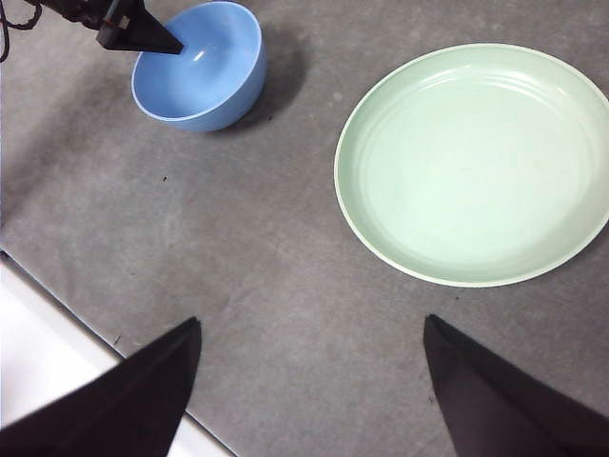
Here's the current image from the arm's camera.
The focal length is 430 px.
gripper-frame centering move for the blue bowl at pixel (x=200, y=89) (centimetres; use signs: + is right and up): -12, 4
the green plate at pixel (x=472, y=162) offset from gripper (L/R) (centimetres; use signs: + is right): 13
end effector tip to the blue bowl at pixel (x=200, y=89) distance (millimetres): 382
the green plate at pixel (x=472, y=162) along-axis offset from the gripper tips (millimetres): 230
